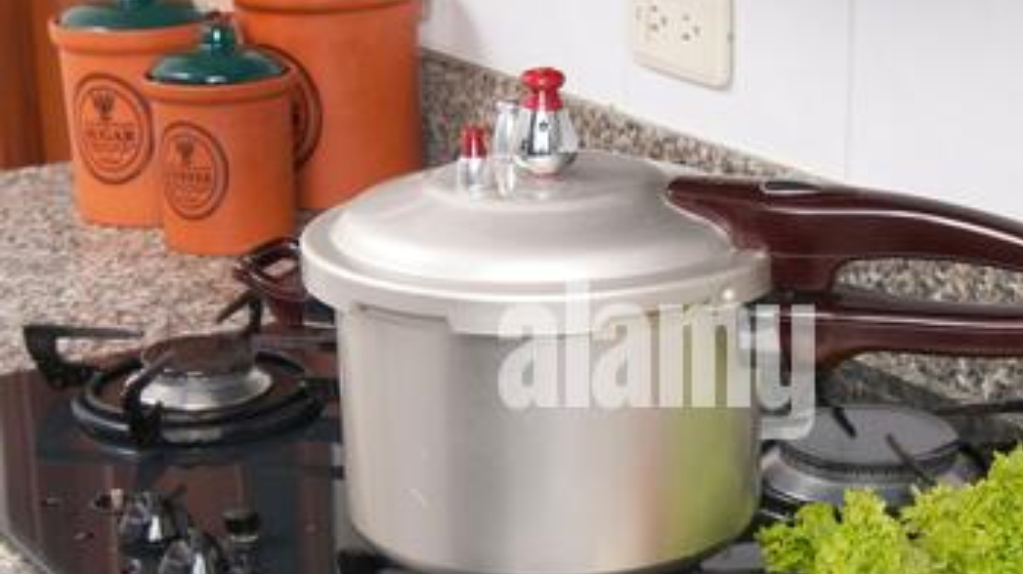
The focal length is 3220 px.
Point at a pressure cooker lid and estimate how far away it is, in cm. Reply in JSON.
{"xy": [526, 247], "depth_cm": 151.1}
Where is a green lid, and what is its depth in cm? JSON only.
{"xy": [133, 7], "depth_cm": 234.9}
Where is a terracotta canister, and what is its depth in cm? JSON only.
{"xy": [118, 95], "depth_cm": 234.2}
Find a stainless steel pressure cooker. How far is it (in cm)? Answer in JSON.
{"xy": [543, 311], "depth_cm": 149.0}
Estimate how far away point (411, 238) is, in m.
1.534
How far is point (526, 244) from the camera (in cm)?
151.4
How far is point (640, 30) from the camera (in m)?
2.211
